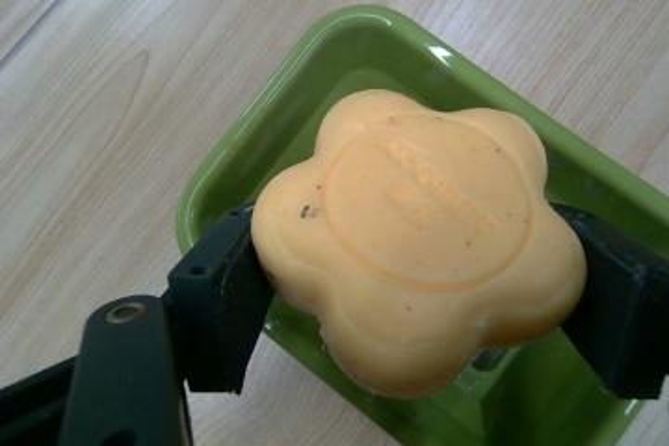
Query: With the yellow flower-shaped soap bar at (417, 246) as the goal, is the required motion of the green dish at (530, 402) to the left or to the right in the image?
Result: left
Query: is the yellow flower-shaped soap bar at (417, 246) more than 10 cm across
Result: no
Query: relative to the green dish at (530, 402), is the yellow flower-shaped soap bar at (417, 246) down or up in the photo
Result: up
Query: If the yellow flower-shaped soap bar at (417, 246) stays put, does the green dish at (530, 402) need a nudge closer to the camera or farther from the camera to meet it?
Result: closer
